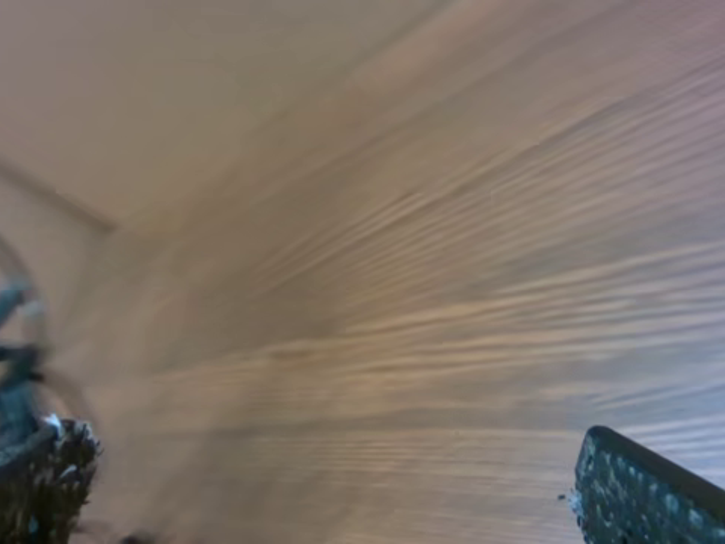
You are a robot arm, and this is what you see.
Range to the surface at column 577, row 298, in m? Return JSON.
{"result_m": 0.283}
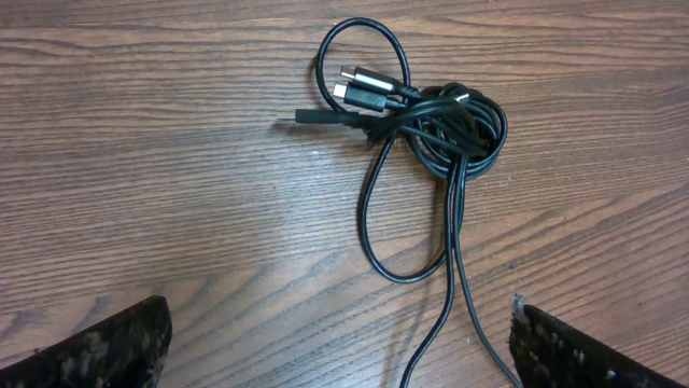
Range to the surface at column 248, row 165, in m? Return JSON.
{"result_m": 0.227}
